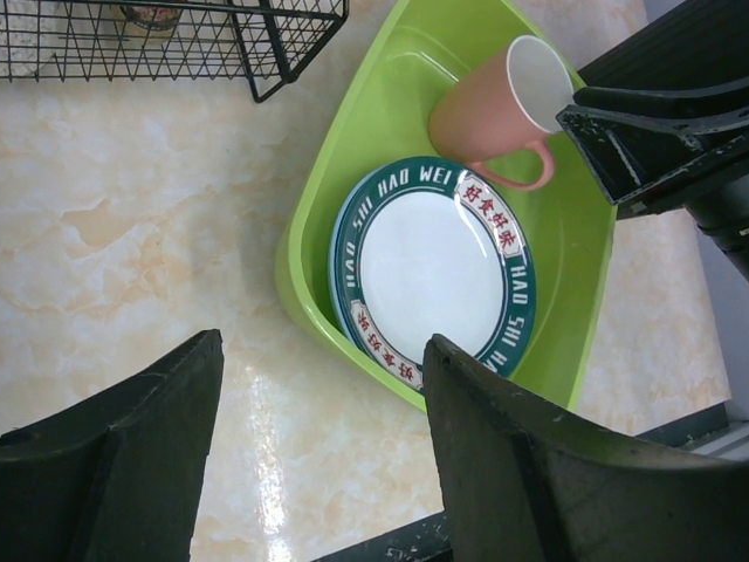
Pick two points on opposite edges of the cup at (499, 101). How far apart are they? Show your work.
Real span ≈ 8.8 cm
Edge pixels: (460, 81), (557, 131)
Span in pixels = √((557 - 460)² + (131 - 81)²) = 109 px
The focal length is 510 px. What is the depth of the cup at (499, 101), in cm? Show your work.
Depth = focal length · real span / span in pixels = 510 · 8.8 / 109 = 41.2 cm
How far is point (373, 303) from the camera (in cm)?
39.4
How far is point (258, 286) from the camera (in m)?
0.367
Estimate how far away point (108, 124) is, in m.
0.333
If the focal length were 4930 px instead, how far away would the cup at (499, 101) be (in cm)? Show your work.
Depth = focal length · real span / span in pixels = 4930 · 8.8 / 109 = 398.0 cm
